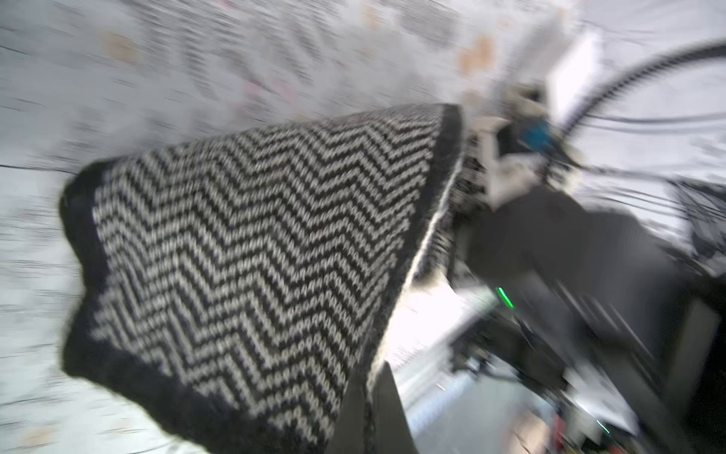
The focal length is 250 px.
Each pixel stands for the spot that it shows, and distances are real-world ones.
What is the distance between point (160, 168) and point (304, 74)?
127mm

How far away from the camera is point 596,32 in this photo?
491 millimetres

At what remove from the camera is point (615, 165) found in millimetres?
520

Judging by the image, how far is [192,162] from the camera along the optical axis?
13.9 centimetres

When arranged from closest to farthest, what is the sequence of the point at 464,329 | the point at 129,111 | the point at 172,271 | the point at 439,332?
the point at 172,271
the point at 129,111
the point at 439,332
the point at 464,329

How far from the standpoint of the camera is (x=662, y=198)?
1.569 ft

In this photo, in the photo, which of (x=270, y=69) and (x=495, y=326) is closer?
(x=270, y=69)

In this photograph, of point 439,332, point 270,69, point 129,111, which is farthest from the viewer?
point 439,332

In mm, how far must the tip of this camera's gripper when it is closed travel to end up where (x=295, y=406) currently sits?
30

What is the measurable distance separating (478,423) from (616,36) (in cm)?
76.8

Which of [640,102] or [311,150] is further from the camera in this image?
[640,102]

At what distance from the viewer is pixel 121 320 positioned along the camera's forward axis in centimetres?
12.7

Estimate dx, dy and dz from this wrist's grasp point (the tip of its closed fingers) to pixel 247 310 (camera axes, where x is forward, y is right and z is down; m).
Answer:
(0.018, -0.053, -0.016)

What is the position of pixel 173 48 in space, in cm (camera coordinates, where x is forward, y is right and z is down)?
(15.8, -12.0, -10.5)

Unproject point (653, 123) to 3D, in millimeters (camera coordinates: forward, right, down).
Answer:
(464, 522, -178)

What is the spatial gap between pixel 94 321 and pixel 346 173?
0.483 feet

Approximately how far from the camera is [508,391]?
2.030 feet

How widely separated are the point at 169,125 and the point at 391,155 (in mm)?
150

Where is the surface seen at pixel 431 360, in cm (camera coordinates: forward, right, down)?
(39.8, 10.1, 19.3)

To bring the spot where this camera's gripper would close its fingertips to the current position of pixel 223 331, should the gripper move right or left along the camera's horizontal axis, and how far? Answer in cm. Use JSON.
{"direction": "left", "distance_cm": 6.4}

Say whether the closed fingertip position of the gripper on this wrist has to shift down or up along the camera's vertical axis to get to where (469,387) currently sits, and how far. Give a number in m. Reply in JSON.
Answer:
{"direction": "down", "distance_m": 0.237}

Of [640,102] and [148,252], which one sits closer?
[148,252]

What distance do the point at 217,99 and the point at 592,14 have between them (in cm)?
68.8

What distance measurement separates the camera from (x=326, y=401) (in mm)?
93

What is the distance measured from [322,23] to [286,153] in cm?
13.8

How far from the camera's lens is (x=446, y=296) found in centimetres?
38.7

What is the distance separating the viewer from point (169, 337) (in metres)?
0.119
